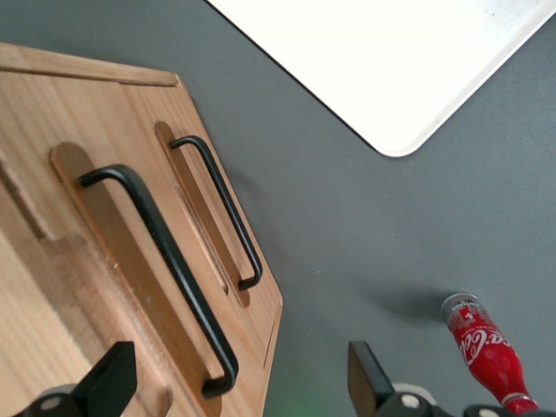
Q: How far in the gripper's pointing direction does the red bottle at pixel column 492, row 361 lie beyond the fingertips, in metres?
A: About 0.21 metres.
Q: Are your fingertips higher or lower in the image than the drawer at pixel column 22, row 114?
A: Lower.
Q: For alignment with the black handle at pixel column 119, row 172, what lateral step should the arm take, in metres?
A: 0.07 metres to the left.
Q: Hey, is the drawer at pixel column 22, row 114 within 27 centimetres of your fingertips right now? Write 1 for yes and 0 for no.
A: 1
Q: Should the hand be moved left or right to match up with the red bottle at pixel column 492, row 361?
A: Right.
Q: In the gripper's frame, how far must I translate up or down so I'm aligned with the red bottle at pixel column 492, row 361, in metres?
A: 0.12 metres down.
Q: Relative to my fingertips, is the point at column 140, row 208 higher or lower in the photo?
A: Higher.
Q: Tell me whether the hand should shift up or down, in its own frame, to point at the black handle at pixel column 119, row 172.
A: Up.
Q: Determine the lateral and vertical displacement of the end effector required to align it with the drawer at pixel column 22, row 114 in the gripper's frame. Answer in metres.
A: 0.12 metres to the left and 0.11 metres up.
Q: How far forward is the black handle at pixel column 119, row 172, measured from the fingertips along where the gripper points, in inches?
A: About 2 inches.
